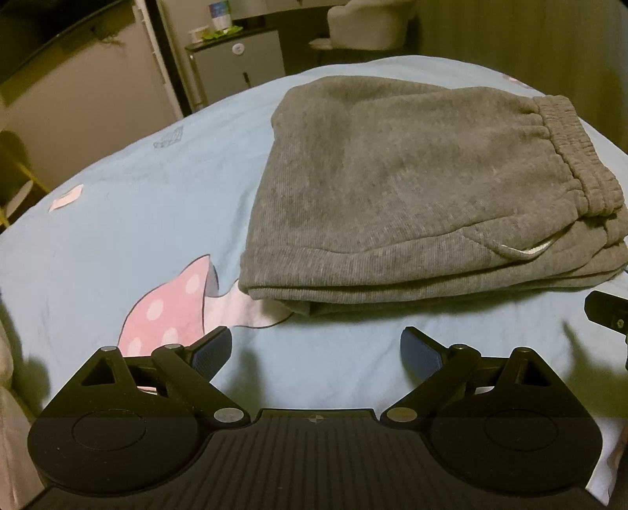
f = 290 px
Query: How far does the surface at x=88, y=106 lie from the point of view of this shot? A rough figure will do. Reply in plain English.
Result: About 108 centimetres.
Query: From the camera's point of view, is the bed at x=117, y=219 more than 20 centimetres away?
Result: yes
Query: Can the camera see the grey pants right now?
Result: yes
